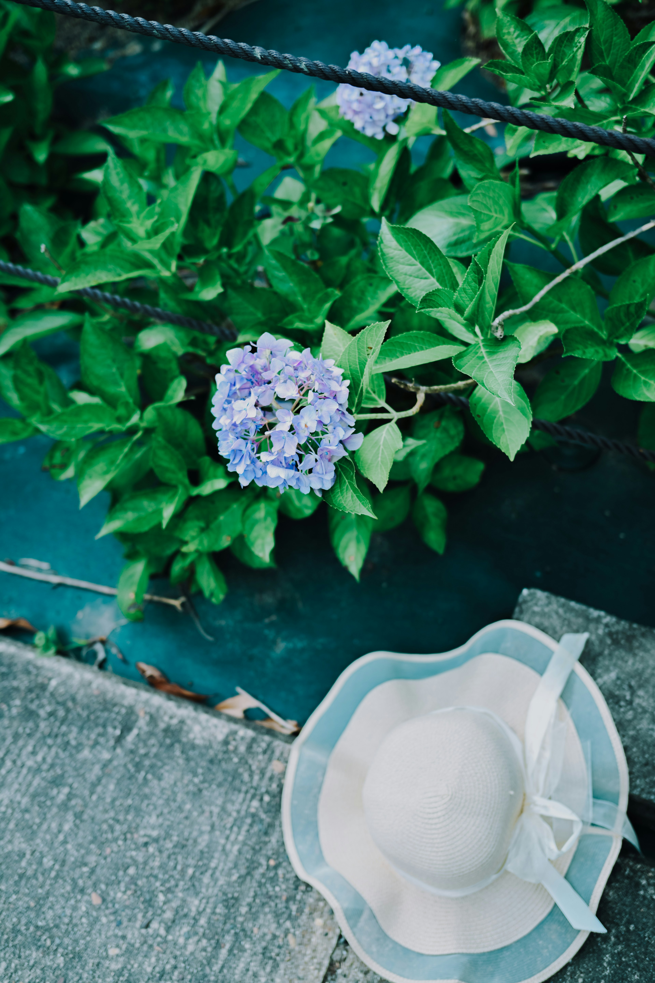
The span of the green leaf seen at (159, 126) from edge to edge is 0.044 m.
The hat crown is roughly 0.160 m across.
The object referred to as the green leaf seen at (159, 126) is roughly 0.120 m long.
